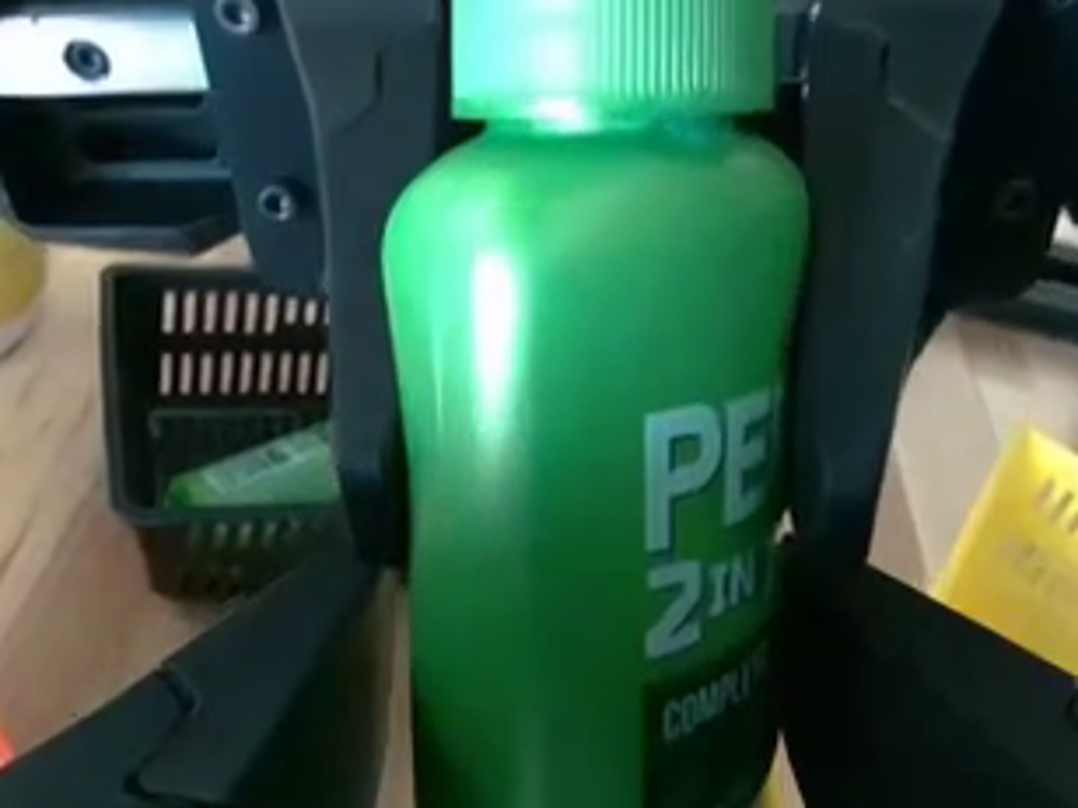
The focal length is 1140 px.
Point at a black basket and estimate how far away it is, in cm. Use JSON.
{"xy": [215, 344], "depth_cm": 39.5}
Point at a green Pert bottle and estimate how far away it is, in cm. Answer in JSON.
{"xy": [596, 236], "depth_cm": 7.6}
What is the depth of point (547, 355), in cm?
7.7
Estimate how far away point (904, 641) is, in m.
0.08
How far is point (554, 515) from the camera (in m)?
0.08
